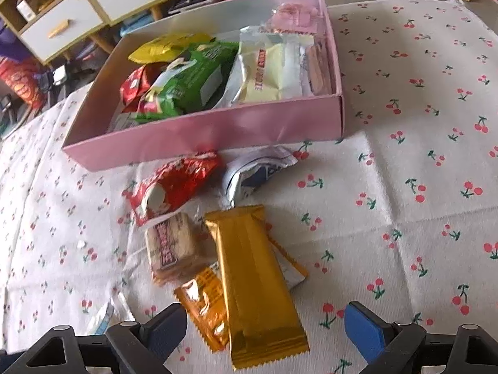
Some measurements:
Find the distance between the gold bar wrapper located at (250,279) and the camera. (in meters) Maybe 0.167 m.
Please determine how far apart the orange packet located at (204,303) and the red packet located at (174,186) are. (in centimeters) About 8.5 cm.
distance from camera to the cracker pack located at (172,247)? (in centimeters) Close to 19.3 cm.
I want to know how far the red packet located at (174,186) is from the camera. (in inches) Roughly 8.3 in from the viewpoint.
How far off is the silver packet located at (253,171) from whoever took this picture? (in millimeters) About 204 mm.
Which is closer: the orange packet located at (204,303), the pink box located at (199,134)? The orange packet is closer to the camera.
